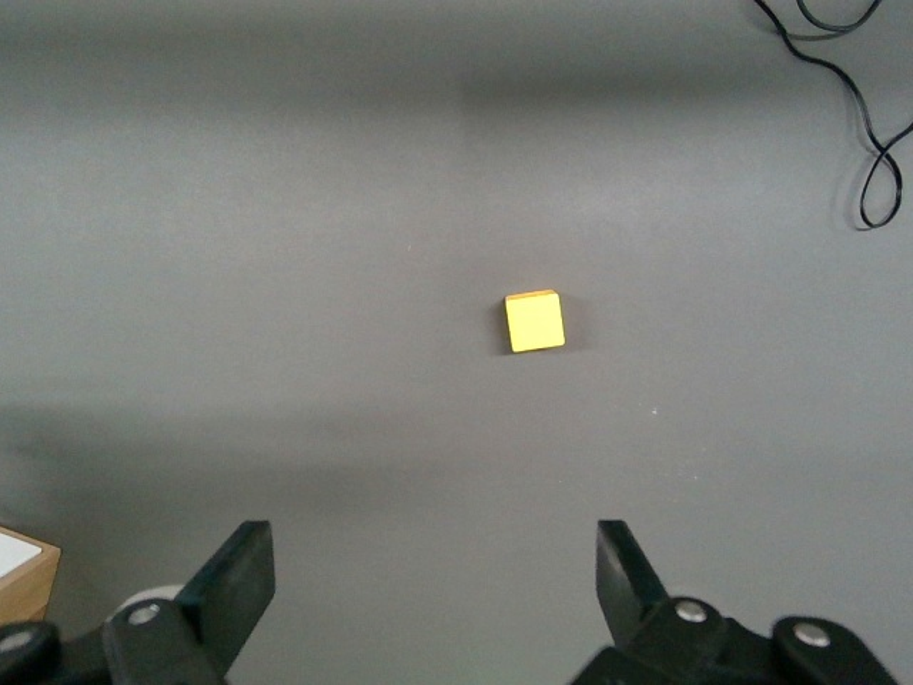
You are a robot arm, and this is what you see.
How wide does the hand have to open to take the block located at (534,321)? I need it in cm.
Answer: around 5.3 cm
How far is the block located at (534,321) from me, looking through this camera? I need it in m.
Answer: around 0.525 m
